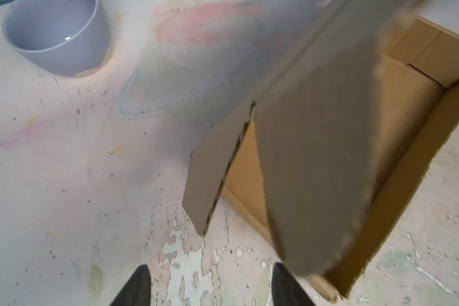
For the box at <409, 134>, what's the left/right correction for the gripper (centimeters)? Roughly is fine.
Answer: About 23 cm to the right, I think.
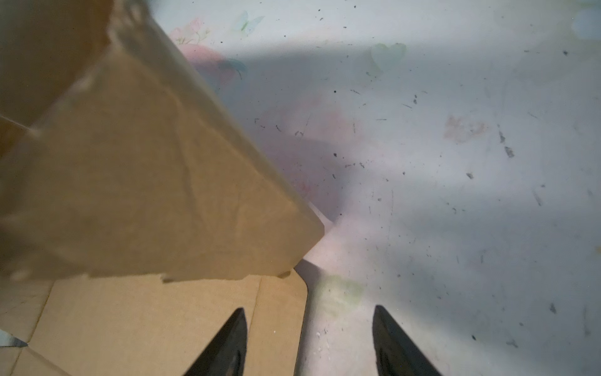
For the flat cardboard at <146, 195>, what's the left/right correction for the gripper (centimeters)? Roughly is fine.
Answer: About 4 cm to the left, I think.
